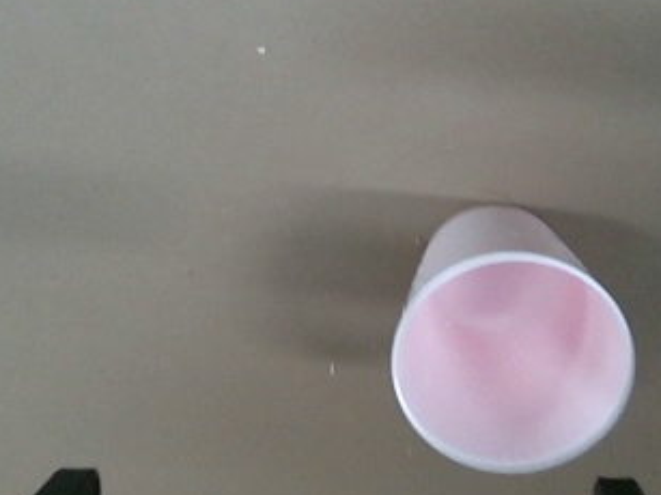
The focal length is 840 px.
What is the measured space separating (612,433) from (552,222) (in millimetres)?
104

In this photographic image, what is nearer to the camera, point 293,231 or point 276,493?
point 293,231

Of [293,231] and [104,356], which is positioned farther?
[104,356]

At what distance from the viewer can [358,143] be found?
32.8cm

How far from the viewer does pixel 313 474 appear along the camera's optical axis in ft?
1.267

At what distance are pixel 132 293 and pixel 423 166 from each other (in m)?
0.135

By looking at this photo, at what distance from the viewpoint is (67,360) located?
377mm

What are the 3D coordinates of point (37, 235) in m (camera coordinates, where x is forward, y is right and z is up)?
(0.357, -0.121, 0.005)

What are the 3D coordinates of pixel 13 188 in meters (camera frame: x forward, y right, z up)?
(0.351, -0.128, 0.025)

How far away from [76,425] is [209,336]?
7.8 cm

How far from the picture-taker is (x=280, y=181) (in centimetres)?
33.7

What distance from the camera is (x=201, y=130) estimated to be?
33.3 cm

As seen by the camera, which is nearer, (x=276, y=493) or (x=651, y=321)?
(x=651, y=321)

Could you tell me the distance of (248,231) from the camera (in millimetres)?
347

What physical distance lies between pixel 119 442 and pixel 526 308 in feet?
0.633

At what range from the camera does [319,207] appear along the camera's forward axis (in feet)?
1.115

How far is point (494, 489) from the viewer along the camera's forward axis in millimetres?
380
